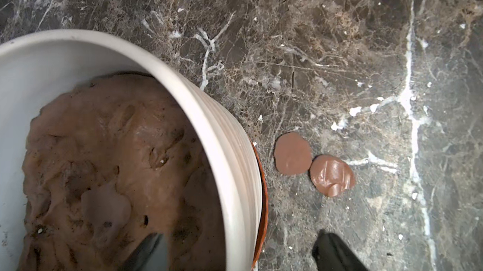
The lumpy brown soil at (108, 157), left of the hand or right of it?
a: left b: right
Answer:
a
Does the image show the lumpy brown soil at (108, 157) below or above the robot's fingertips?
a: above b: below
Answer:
a
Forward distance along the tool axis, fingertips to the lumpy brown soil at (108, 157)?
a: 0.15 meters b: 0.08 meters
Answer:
b
